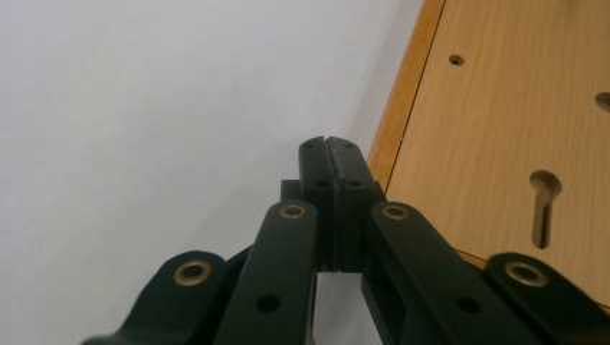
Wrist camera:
[request] How far does the surface at (238, 38) lie from the point of view of this shot, in cm? Digits only.
[reply] 16.2
[request] Of the surface at (158, 114) and the surface at (236, 293), which has the smaller depth?
[reply] surface at (236, 293)
[request] Need the closer of the surface at (192, 324) and the surface at (285, 81) to the camera.
[reply] surface at (192, 324)
